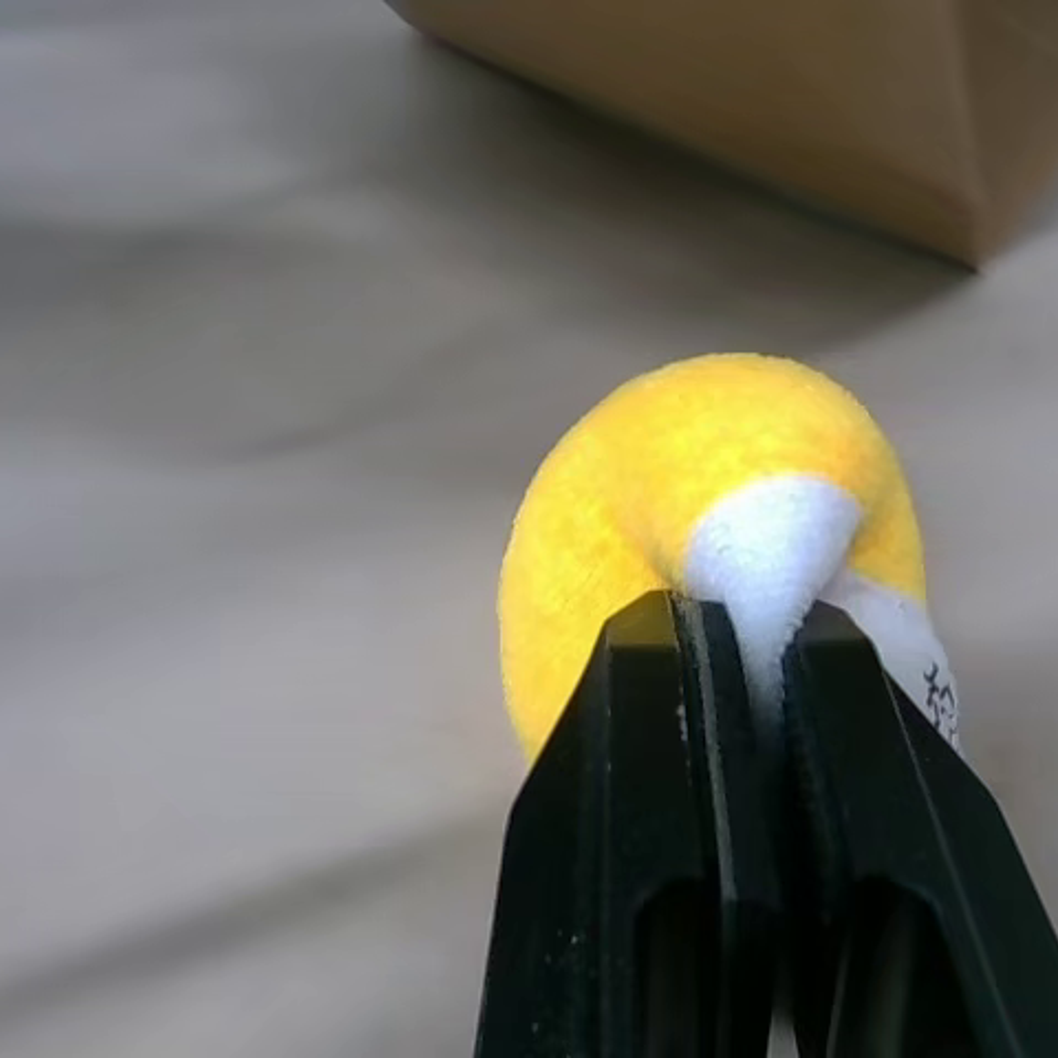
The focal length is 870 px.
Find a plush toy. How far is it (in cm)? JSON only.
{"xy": [728, 479], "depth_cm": 8.9}
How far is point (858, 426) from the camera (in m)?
0.10
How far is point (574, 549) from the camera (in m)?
0.10
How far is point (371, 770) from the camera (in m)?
0.12
